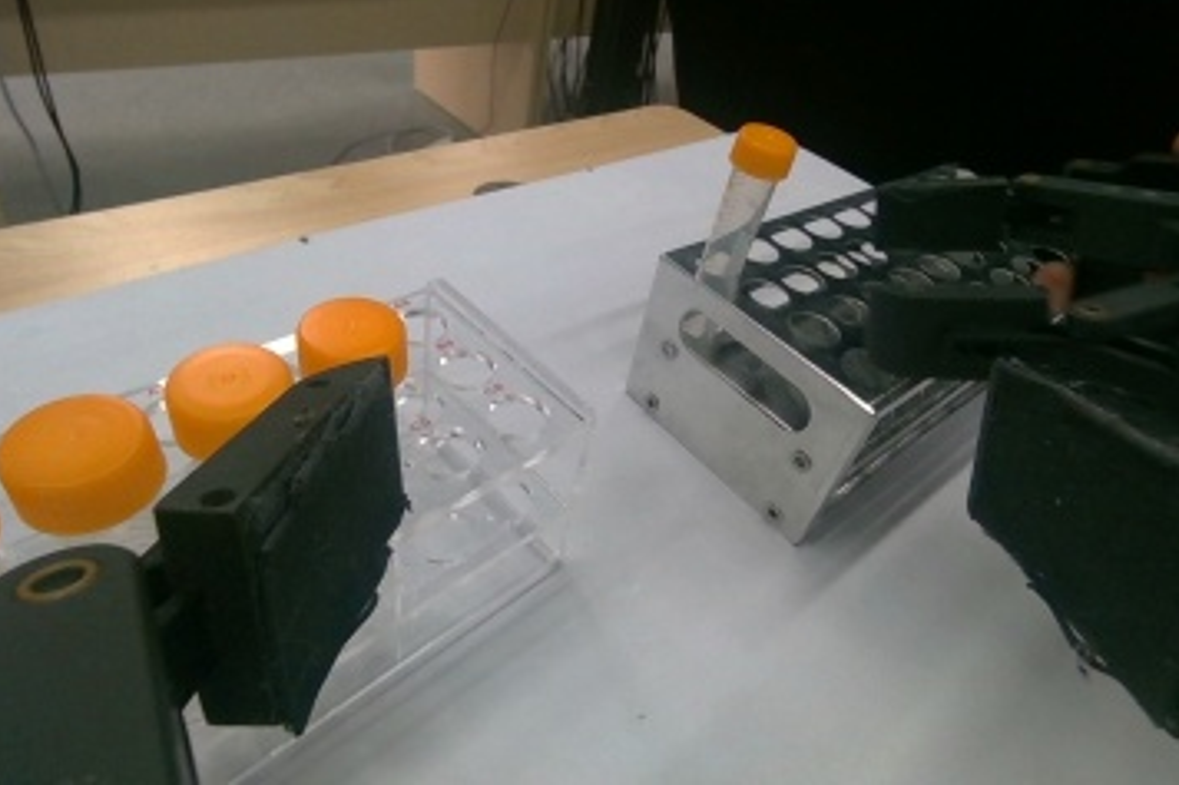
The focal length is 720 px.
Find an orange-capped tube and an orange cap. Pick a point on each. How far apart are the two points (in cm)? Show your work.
Orange-capped tube: at (223, 382), depth: about 12.5 cm
Orange cap: at (77, 458), depth: about 10.9 cm
Offset in the image plane: about 1.8 cm
Depth offset = 12.5 - 10.9 = 1.6 cm
Distance = sqrt(offset in the image plane^2 + depth offset^2) = sqrt(1.8^2 + 1.6^2) = 2.4 cm
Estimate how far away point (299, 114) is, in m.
1.99
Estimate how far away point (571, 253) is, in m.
0.41
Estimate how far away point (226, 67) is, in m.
2.12
